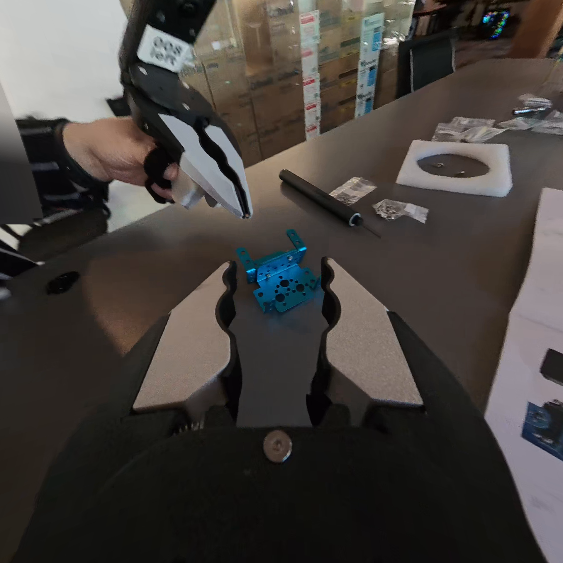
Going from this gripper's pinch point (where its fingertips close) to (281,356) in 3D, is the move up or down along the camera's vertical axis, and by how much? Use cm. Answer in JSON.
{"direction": "down", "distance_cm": 7.0}

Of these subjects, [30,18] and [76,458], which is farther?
[30,18]

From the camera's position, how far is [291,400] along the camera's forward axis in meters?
0.158

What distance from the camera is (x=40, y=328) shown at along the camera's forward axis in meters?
0.227

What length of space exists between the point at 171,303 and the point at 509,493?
9.31 inches

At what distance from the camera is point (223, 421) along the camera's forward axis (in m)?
0.058

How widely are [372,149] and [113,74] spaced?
210.0cm

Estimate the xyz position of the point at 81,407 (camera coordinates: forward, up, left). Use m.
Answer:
(0.172, -0.092, 0.145)

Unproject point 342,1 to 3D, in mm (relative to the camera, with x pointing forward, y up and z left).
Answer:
(2416, 2862, -622)

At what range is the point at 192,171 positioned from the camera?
0.192 meters

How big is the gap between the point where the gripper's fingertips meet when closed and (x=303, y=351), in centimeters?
7.3

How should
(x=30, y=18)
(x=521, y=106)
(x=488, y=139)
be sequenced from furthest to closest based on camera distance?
(x=30, y=18) > (x=521, y=106) > (x=488, y=139)

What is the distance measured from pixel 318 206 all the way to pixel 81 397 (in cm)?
29.7

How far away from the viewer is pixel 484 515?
0.144ft

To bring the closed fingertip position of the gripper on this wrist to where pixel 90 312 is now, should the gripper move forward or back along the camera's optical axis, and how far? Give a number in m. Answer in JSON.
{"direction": "forward", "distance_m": 0.079}

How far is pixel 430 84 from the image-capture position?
58.5 centimetres

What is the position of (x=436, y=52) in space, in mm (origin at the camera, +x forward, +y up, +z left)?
(1578, 1529, -1035)

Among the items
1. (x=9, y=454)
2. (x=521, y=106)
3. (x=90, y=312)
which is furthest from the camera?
(x=521, y=106)

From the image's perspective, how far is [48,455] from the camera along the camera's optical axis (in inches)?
6.07

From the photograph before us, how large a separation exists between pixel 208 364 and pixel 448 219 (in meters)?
0.288

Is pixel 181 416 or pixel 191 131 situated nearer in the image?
pixel 181 416

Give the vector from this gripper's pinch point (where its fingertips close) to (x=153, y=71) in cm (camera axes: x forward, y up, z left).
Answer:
(5.9, 17.5, 11.3)

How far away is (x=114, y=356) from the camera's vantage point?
0.645 ft

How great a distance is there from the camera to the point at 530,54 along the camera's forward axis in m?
2.454

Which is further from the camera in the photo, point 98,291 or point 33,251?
point 33,251

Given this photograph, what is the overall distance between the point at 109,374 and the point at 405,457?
0.708 feet

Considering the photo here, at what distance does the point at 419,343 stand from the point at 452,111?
58.7 centimetres
